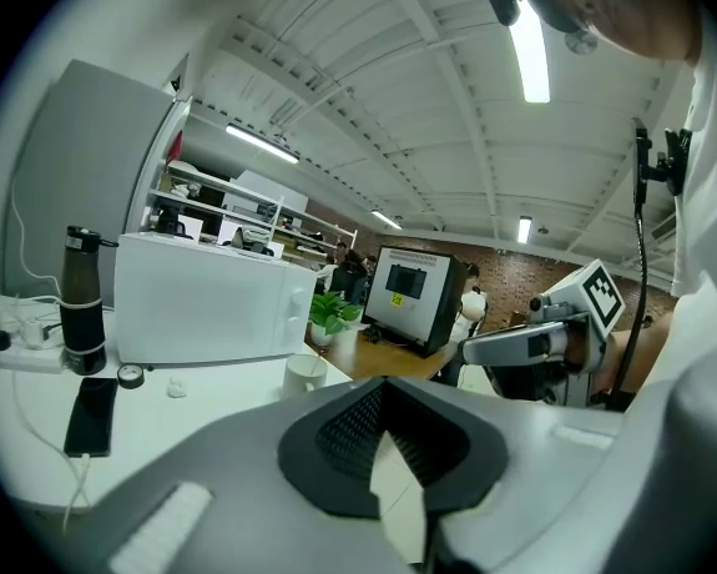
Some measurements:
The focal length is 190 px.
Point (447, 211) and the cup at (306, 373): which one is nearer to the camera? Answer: It's the cup at (306, 373).
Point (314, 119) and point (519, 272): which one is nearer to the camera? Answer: It's point (314, 119).
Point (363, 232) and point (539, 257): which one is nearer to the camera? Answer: It's point (539, 257).
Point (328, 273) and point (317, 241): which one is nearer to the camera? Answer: It's point (328, 273).
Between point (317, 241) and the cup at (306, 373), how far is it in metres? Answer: They're about 3.64 meters apart.
